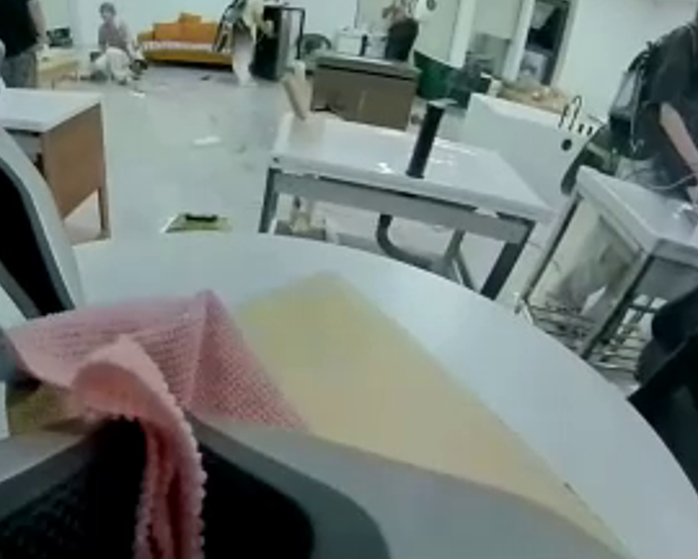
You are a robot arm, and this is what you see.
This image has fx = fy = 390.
Between point (40, 112) and point (252, 91), the one more in the foreground is point (40, 112).
Between point (81, 1) and point (197, 260), the distance is 19.9 feet.
Of point (407, 89) and point (197, 260), the one nearer the lens is point (197, 260).
Between point (171, 60) and point (202, 195), the more distant from the lens is point (171, 60).
Point (81, 1) lies at roughly 11.8 feet from the camera.
A string stretched from point (202, 195) to point (171, 60) would measure 11.7 feet.
